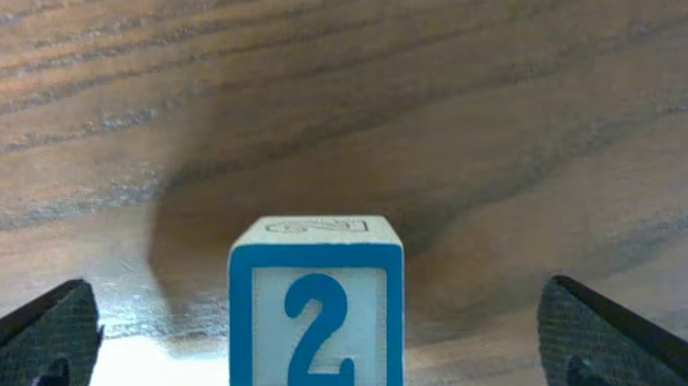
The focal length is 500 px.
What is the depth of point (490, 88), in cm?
11.1
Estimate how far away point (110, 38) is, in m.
0.12
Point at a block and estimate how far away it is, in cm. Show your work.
Position in the image: (312, 266)
Endpoints: (230, 314), (402, 314)
Size in the image = 402 − 230 = 172 px
Real size ≈ 2.8 cm
Depth = focal length × real size ÷ size in the image = 500 × 2.8 ÷ 172 = 8.1 cm
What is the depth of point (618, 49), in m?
0.11
